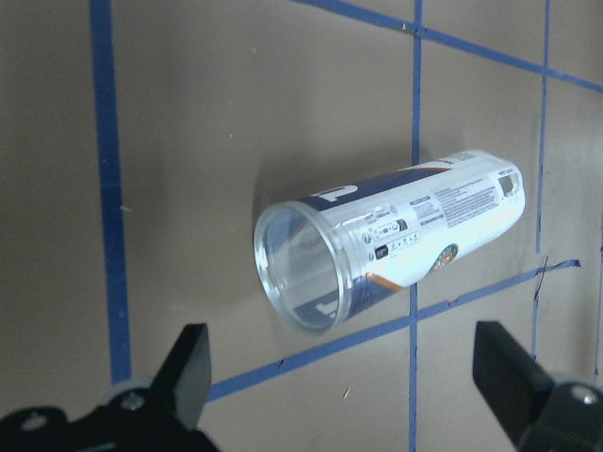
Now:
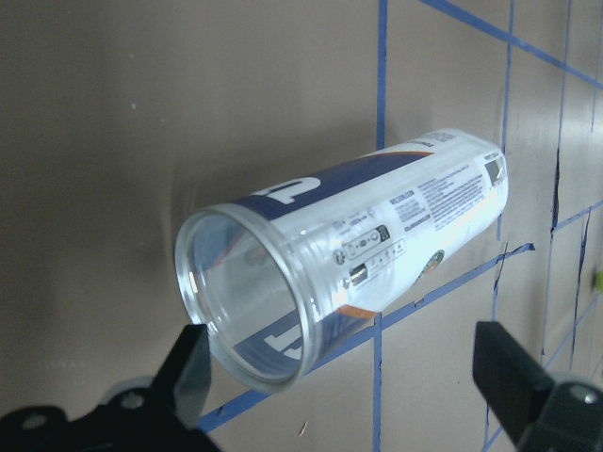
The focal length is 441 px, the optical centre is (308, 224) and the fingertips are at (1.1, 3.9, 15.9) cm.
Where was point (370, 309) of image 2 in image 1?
[391, 280]
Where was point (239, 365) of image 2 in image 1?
[294, 320]
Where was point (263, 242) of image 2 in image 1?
[314, 225]
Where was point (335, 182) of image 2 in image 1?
[369, 188]
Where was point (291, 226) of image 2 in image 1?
[334, 215]
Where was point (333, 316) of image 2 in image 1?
[361, 281]
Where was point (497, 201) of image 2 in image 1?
[511, 210]
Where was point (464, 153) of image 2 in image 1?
[480, 169]
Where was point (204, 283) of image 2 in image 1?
[273, 261]
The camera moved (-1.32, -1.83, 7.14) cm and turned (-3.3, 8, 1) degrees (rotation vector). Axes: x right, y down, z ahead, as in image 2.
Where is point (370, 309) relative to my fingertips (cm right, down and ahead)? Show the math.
In image 1: (391, 280)
Lens distortion: small
With the camera's turn undone = (391, 280) rotated by (3.3, -8, -1) degrees = (329, 253)
Disparity in y = 253 - 309 = -56 px
Pixels from centre = 253 - 224 = 29 px
Depth = (focal length * move down - pixels from centre * move ahead) / disparity = (441 * (-1.83) - 29 * 7.14) / (-56) = (-807.03 - 207.06) / (-56) = -1014.09 / (-56) = 18.1 cm
Right of the camera = (x - centre x) * depth / focal length = (370 - 308) * 18.1 / 441 = 2.5 cm
Down from the camera = (y - centre y) * depth / focal length = (309 - 224) * 18.1 / 441 = 3.5 cm
From the fingertips = (right, down, depth) - fingertips = (2.5, 3.5, 18.1) - (1.1, 3.9, 15.9) = (1.4, -0.4, 2.2) cm
Between the fingers? no
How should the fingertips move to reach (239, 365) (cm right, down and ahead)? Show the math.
In image 1: (294, 320)
Lens distortion: small
With the camera's turn undone = (294, 320) rotated by (3.3, -8, -1) degrees = (234, 296)
Disparity in y = 296 - 365 = -69 px
Pixels from centre = 296 - 224 = 72 px
Depth = (focal length * move down - pixels from centre * move ahead) / disparity = (441 * (-1.83) - 72 * 7.14) / (-69) = (-807.03 - 514.08) / (-69) = -1321.11 / (-69) = 19.1 cm
Right of the camera = (x - centre x) * depth / focal length = (239 - 308) * 19.1 / 441 = -3.0 cm
Down from the camera = (y - centre y) * depth / focal length = (365 - 224) * 19.1 / 441 = 6.1 cm
From the fingertips = (right, down, depth) - fingertips = (-3.0, 6.1, 19.1) - (1.1, 3.9, 15.9) = (-4.1, 2.2, 3.2) cm
Between the fingers? no
